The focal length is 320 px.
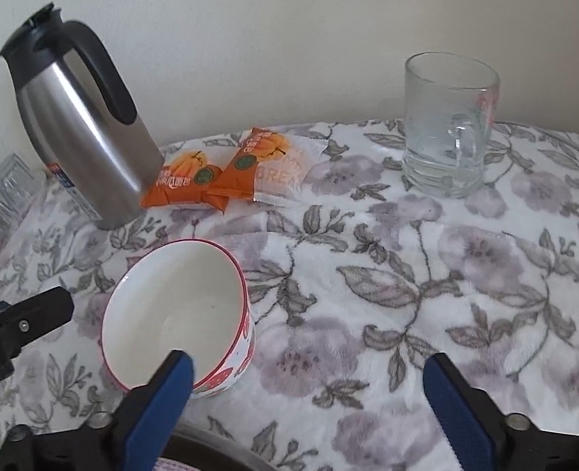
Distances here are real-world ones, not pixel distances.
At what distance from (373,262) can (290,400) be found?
0.392 ft

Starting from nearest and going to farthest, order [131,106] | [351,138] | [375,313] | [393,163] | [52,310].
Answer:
1. [52,310]
2. [375,313]
3. [131,106]
4. [393,163]
5. [351,138]

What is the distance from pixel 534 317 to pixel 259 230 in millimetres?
238

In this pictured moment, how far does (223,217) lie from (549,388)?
31.5 centimetres

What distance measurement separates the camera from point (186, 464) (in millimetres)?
131

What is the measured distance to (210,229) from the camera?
0.307 metres

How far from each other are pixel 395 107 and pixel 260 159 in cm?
20.8

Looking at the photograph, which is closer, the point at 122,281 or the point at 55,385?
the point at 122,281

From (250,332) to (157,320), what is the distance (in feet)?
0.308

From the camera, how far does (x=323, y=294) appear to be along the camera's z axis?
23.6 cm

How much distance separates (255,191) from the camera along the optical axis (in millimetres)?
292

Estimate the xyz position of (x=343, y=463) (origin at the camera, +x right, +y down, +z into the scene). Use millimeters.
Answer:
(32, 140, 161)

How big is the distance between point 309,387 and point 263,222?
0.488 feet

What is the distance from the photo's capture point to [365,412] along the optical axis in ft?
0.584

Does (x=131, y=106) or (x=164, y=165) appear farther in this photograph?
(x=164, y=165)

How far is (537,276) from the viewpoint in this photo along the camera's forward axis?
198mm

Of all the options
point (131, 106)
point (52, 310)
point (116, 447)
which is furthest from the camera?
point (131, 106)

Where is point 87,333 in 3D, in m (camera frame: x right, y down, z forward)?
(-0.205, 0.093, 0.266)

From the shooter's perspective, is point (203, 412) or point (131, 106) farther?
point (131, 106)

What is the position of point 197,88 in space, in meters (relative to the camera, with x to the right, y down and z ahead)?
(-0.126, -0.203, 0.398)

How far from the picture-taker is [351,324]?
21.7 cm

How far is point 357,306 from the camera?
22.4 cm

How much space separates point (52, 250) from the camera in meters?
0.371
